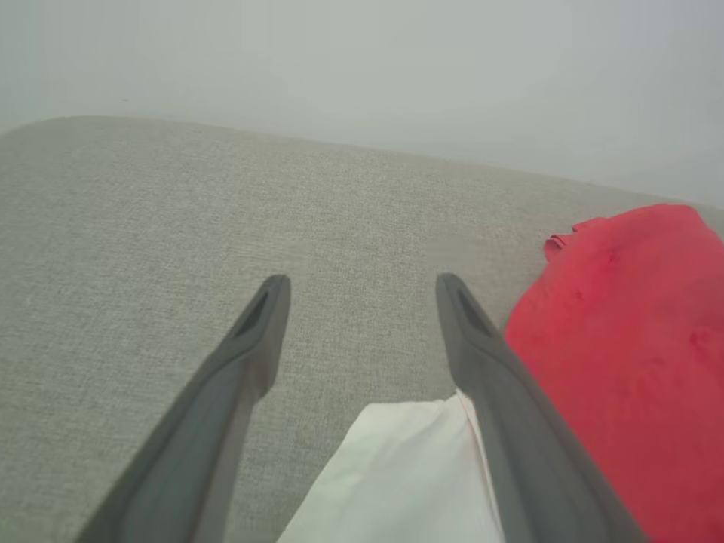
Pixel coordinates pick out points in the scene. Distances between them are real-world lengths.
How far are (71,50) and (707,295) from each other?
30.34 inches

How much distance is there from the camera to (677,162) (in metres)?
0.565

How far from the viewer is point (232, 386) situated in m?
0.072

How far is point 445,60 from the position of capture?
0.490 m

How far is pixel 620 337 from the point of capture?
0.610 ft

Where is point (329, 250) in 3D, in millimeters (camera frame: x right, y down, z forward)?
(-23, -15, 261)

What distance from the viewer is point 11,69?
53.9 cm

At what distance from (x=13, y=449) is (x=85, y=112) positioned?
614mm

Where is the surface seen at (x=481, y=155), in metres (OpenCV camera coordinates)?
(0.193, -0.189, 0.583)

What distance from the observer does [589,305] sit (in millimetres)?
204

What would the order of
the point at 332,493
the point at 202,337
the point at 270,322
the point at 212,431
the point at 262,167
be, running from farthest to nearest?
the point at 262,167, the point at 202,337, the point at 332,493, the point at 270,322, the point at 212,431

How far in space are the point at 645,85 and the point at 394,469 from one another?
0.620 metres

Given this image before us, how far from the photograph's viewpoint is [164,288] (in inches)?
8.80

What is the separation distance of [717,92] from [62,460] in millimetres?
804

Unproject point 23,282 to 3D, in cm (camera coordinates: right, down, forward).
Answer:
(-20.3, 0.7, 21.8)

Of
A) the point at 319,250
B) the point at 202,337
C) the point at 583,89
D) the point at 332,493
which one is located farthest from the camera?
the point at 583,89

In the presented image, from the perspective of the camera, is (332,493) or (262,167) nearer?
(332,493)

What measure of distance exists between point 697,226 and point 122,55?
69.4 centimetres

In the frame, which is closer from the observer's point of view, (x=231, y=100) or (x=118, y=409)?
(x=118, y=409)

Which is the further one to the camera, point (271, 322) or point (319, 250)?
point (319, 250)

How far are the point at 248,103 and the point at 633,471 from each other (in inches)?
23.70

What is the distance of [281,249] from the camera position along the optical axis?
0.844 ft

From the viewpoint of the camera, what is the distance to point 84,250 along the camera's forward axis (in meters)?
0.240
